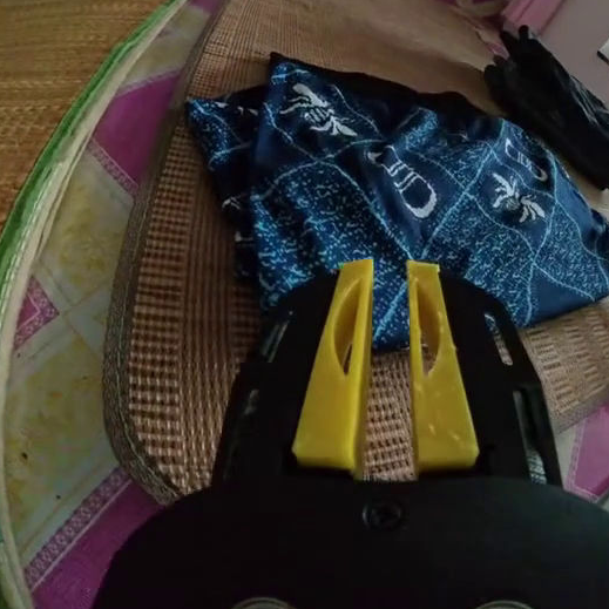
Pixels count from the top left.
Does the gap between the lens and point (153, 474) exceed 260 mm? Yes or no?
no
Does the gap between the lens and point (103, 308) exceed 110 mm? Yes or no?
yes
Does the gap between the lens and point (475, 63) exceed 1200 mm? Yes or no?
no
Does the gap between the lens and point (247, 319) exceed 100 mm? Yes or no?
yes
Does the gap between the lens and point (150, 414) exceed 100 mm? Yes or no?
yes
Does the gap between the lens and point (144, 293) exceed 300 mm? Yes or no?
no
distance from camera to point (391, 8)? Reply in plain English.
Estimated at 806 mm.
